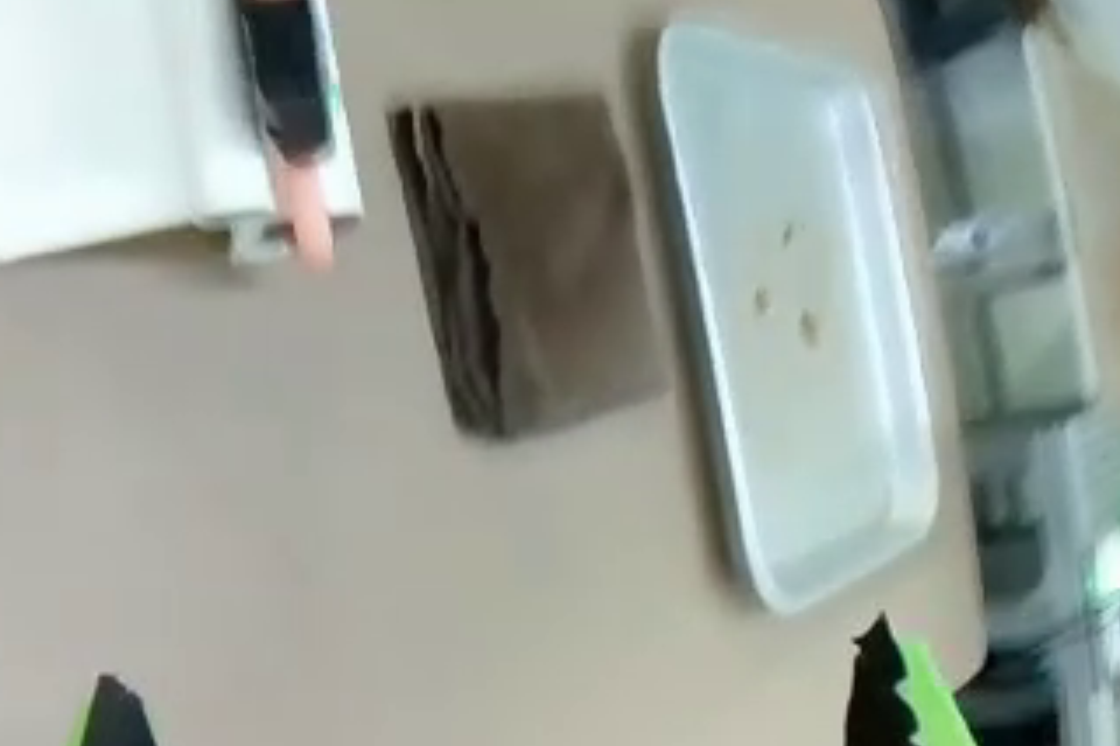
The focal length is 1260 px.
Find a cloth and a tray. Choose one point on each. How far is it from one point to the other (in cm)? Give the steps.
Cloth: at (516, 183), depth ≈ 61.5 cm
Tray: at (820, 432), depth ≈ 84.0 cm
Offset across the image ≈ 25.4 cm
Depth offset = 84.0 − 61.5 = 22.5 cm
Total distance = √(offset across the image² + depth offset²) = √(25.4² + 22.5²) = 33.9 cm
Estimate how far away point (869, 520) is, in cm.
88.8
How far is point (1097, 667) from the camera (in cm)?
185.1
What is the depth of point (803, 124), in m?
0.89
